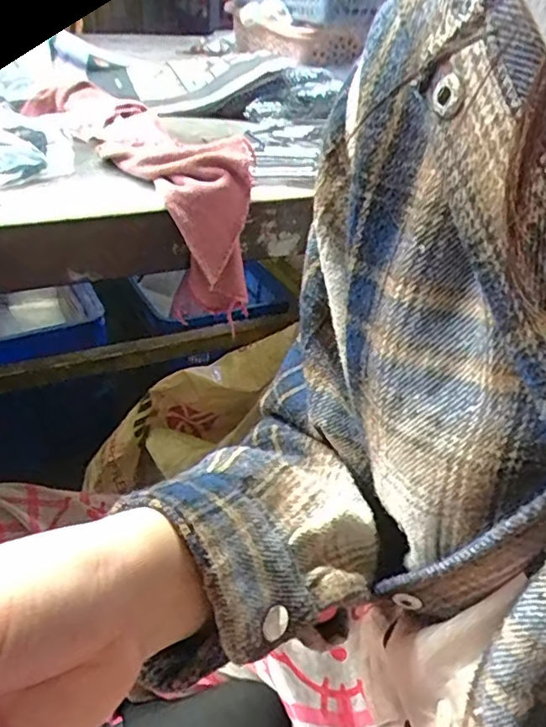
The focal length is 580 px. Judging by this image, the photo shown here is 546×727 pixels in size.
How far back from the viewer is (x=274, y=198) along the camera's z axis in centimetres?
47.0

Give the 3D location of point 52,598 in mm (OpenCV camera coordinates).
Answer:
(-58, 62, 153)

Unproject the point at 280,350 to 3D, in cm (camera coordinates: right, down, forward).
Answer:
(1.3, -2.1, 92.4)

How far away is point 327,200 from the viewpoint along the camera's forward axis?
0.888 ft

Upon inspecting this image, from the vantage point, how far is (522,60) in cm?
18.2

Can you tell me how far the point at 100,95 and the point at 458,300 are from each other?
530 millimetres

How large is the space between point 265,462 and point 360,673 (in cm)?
16.9

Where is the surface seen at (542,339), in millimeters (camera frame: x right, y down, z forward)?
(84, -7, 181)

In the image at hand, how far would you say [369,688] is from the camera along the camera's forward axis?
1.119 feet

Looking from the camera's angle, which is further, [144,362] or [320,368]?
[144,362]

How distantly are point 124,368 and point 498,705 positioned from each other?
1054mm

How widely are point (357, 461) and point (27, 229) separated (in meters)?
0.259

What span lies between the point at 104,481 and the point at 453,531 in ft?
2.790

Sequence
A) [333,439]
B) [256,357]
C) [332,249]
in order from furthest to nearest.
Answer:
[256,357], [333,439], [332,249]

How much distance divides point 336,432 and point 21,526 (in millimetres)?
276

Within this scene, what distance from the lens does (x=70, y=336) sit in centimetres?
115.7

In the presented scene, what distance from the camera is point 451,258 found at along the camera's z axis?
0.219 metres

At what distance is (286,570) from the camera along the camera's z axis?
0.825 ft

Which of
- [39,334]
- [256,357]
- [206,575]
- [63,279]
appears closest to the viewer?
[206,575]

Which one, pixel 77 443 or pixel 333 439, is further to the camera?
pixel 77 443

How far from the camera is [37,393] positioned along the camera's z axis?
3.617 feet

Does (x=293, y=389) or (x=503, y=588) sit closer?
(x=503, y=588)

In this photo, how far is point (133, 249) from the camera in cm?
43.8
